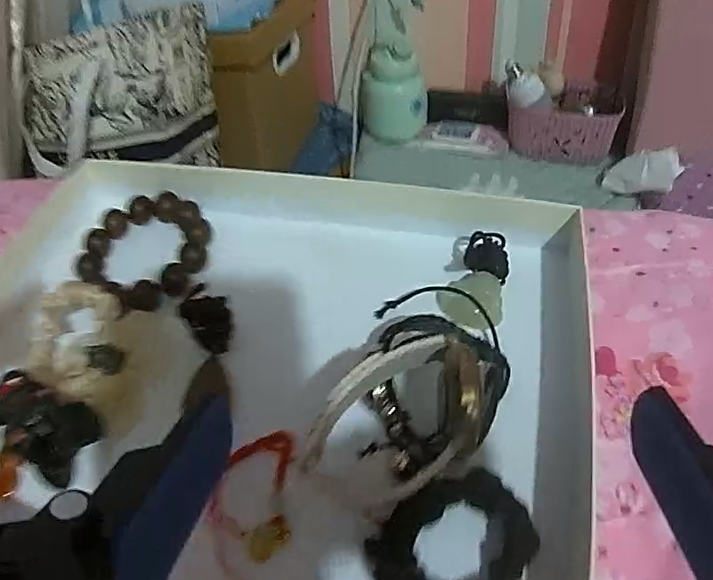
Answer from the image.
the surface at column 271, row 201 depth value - 33.1 centimetres
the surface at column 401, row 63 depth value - 84.2 centimetres
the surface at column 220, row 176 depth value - 32.9 centimetres
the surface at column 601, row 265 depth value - 29.0 centimetres
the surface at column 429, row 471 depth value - 20.7 centimetres
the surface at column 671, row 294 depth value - 26.9 centimetres
